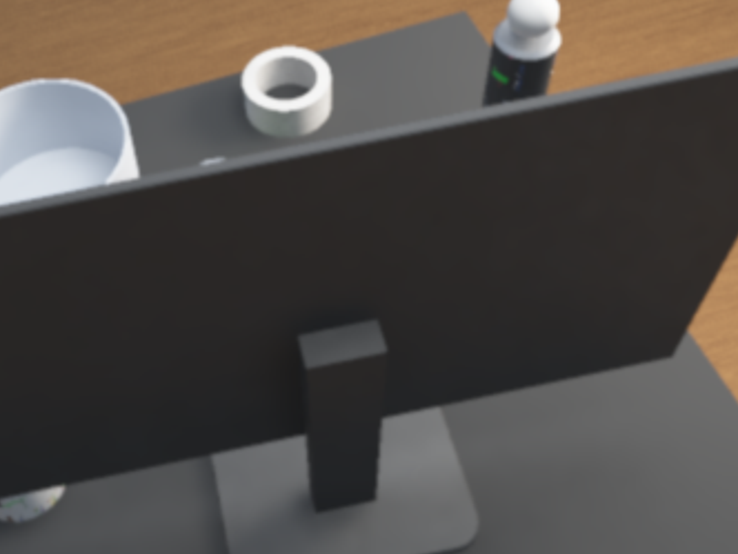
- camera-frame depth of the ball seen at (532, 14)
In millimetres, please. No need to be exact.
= 769
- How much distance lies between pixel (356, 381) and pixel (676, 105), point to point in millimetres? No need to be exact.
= 273
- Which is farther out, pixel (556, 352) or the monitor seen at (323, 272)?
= pixel (556, 352)
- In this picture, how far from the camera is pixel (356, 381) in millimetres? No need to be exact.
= 675
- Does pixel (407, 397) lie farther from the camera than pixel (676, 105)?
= yep
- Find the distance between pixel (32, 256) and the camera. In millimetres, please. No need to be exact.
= 510
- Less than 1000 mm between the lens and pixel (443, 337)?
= yep
